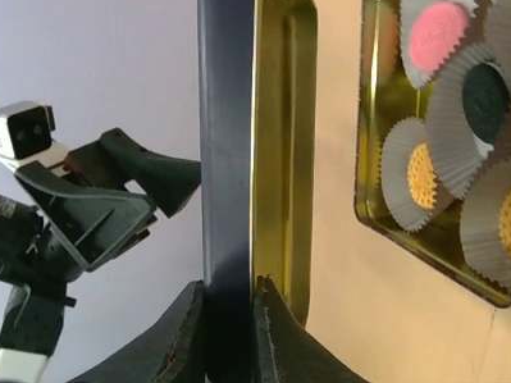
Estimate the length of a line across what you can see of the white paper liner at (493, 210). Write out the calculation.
Actual span: about 6.2 cm
Edge pixels: (485, 277), (500, 163)
Span in the image = sqrt((500 - 485)^2 + (277 - 163)^2) = 115 px
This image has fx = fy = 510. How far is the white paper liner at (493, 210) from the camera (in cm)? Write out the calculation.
Distance = focal length * actual span / span in the image = 510 * 6.2 / 115 = 27.5 cm
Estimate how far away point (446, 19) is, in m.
0.314
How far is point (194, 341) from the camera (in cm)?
9.9
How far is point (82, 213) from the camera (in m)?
0.395
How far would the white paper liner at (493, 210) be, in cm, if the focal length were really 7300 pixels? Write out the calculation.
Distance = focal length * actual span / span in the image = 7300 * 6.2 / 115 = 393.6 cm
